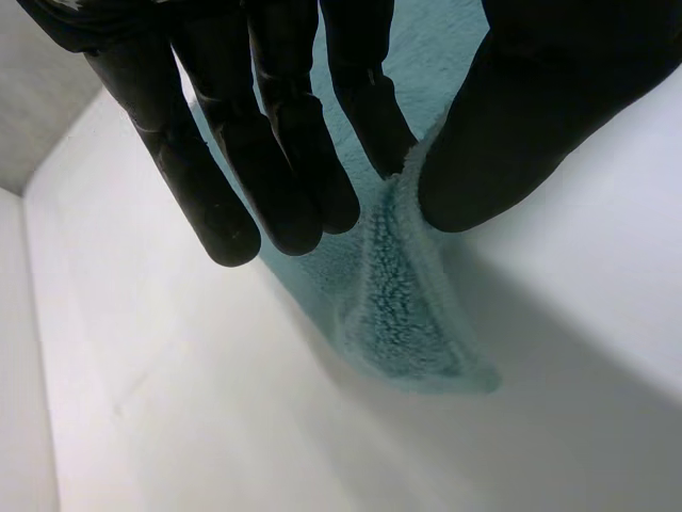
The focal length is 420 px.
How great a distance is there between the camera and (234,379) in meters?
0.25

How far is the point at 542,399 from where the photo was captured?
0.17 metres

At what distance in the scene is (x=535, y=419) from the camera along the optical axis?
0.17m

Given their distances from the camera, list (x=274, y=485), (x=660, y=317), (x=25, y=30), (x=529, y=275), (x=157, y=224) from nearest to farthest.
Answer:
(x=660, y=317), (x=529, y=275), (x=274, y=485), (x=157, y=224), (x=25, y=30)

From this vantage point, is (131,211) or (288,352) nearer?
(288,352)

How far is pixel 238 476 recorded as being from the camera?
0.23m

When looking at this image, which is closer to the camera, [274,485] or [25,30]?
[274,485]

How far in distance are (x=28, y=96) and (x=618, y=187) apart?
2.410 ft

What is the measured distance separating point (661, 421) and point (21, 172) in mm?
800

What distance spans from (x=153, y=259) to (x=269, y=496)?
0.697ft

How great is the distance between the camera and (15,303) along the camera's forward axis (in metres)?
0.42

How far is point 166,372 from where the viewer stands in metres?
0.29

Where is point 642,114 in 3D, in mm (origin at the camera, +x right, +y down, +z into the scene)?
(129, -62, 178)

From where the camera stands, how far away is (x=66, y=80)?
610 mm

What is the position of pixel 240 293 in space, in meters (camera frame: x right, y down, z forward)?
(-0.066, 0.022, 0.273)

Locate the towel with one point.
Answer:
(410,309)

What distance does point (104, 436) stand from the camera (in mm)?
298

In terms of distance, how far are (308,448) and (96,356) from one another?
222mm
